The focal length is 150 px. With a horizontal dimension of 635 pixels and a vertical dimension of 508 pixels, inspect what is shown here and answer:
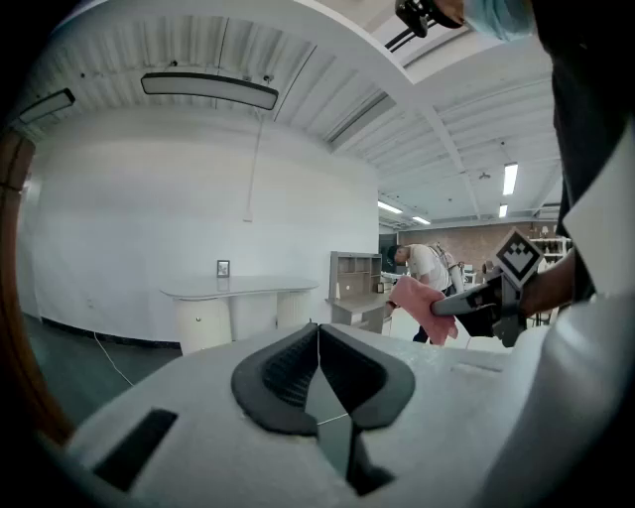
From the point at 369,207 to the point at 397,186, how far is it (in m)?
1.605

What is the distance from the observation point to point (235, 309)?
1.297 metres

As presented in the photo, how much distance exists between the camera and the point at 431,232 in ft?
17.470

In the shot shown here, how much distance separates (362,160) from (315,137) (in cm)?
93.8

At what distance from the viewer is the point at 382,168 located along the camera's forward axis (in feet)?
8.230

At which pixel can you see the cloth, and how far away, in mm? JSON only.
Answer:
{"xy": [420, 304], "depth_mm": 228}

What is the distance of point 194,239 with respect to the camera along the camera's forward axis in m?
1.115

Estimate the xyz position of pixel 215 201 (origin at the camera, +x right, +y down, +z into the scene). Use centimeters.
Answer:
(-95.7, -45.4, 120.5)

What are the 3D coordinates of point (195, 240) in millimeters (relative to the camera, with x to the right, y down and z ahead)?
(-1092, -87, 1119)

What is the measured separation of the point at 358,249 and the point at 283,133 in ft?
6.090

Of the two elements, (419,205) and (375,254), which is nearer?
(375,254)

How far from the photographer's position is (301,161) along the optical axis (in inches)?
65.58

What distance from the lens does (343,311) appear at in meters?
1.613

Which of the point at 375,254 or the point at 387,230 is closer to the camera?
the point at 375,254

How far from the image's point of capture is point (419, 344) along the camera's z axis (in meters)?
0.067

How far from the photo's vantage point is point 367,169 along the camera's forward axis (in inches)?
91.15

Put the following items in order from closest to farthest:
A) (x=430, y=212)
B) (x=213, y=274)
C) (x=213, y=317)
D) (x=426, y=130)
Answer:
(x=213, y=317) → (x=213, y=274) → (x=426, y=130) → (x=430, y=212)

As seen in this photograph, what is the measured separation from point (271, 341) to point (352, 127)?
217.7 centimetres
